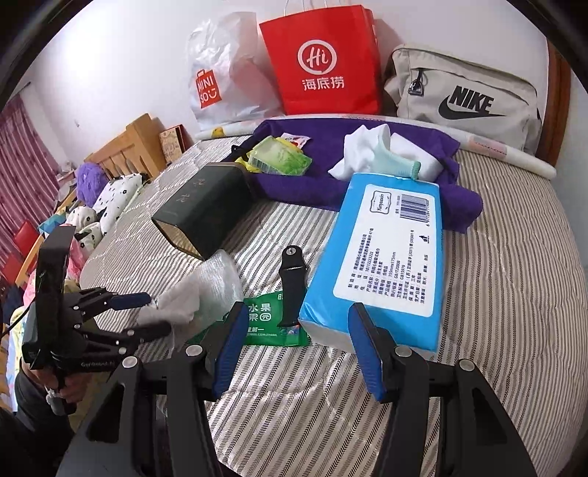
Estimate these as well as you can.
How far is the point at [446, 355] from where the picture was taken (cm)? 14.2 centimeters
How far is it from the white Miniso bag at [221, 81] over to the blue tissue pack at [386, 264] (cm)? 53.2 centimeters
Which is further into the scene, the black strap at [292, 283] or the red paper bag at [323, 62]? the red paper bag
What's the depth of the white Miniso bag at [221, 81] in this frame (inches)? 15.6 inches
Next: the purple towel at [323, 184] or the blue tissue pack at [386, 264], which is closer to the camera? the blue tissue pack
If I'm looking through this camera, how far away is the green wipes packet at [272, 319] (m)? 0.195 meters
